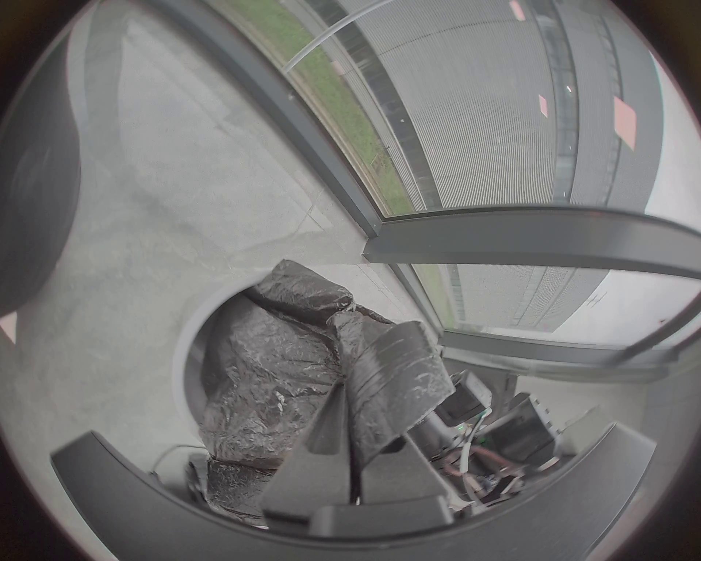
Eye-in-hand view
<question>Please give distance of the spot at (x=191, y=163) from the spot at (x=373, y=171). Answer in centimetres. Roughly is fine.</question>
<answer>Close to 48 cm.</answer>
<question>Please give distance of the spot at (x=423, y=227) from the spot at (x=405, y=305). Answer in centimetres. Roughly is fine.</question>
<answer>Close to 54 cm.</answer>
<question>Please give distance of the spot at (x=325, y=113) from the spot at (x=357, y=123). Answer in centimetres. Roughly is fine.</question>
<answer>Close to 9 cm.</answer>
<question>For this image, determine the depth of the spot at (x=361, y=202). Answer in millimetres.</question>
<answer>Roughly 598 mm from the viewpoint.</answer>
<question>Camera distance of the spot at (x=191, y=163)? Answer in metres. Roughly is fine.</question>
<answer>Approximately 0.26 m.</answer>
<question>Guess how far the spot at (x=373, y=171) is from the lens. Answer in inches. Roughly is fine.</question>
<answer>Roughly 21 in.</answer>
